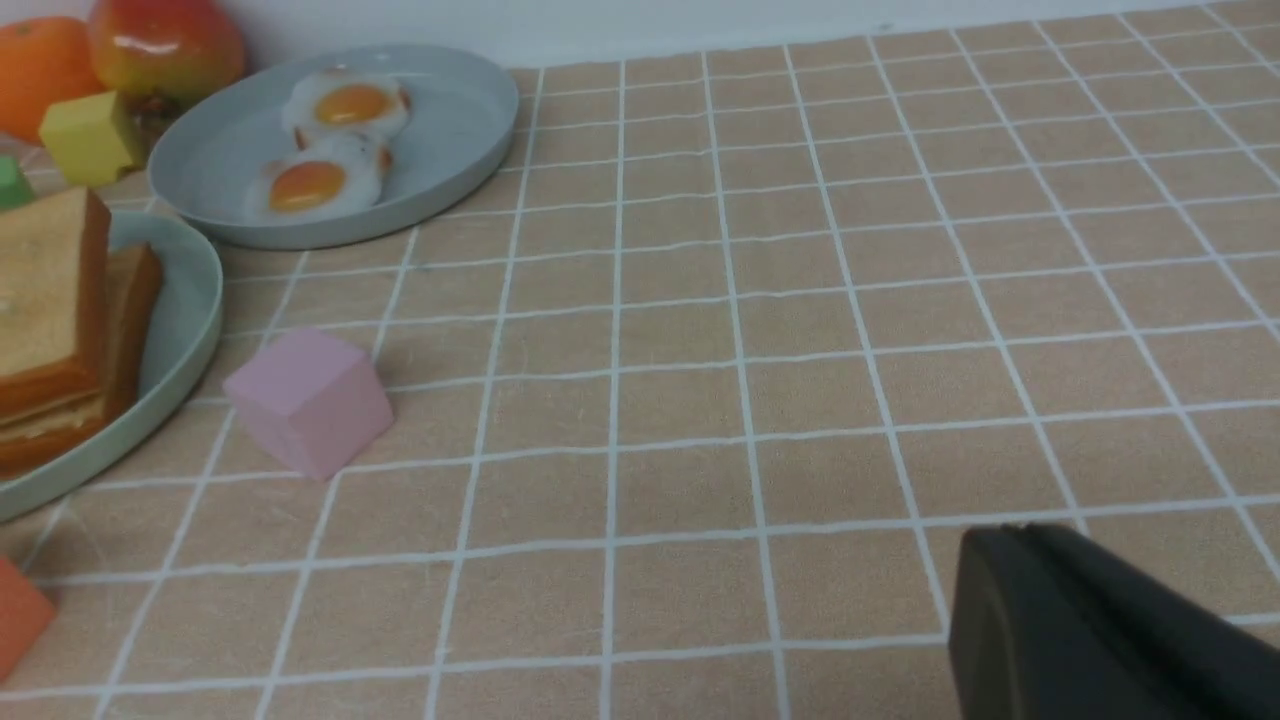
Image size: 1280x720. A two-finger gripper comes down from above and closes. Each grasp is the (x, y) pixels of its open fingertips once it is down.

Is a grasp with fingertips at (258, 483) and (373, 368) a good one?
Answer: Yes

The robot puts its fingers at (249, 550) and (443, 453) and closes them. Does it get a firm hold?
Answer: No

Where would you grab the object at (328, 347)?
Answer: [[228, 462], [409, 382]]

